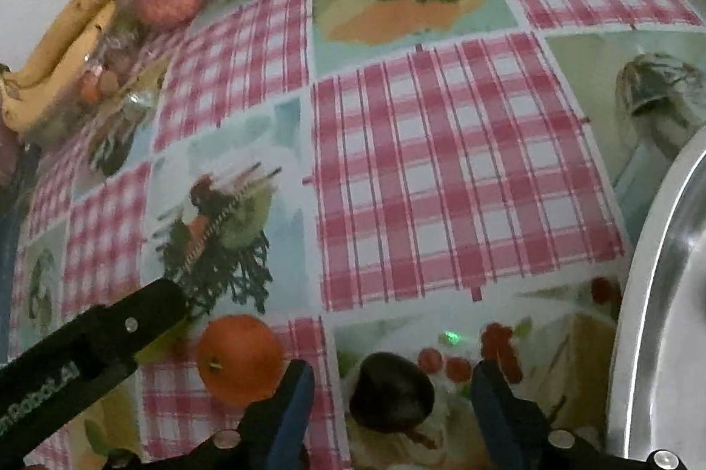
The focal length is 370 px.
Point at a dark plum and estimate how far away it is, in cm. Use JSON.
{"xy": [392, 391], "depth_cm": 11.8}
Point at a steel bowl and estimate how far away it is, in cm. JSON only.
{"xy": [670, 281], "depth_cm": 11.0}
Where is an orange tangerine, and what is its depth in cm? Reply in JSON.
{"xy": [240, 359], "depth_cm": 12.8}
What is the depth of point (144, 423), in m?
0.169
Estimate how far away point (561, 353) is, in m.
0.125
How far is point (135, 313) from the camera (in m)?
0.112
